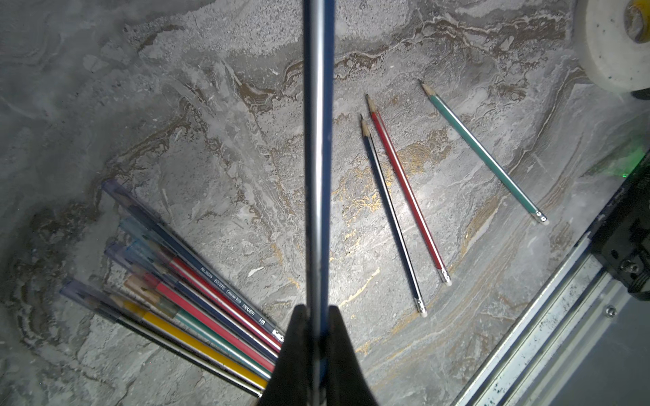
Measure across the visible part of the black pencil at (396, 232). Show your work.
True size ≈ 18.4 cm
Endpoints: (360, 119), (423, 317)
Size in the image = √((423 − 360)² + (317 − 119)²) = 208 px
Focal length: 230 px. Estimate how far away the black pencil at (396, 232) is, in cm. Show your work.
Distance from the camera = focal length × true size ÷ size in the image = 230 × 18.4 ÷ 208 = 20.3 cm
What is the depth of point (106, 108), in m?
0.18
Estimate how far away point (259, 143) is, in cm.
19.2
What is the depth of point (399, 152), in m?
0.21
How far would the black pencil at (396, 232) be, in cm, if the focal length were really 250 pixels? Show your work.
Distance from the camera = focal length × true size ÷ size in the image = 250 × 18.4 ÷ 208 = 22.1 cm
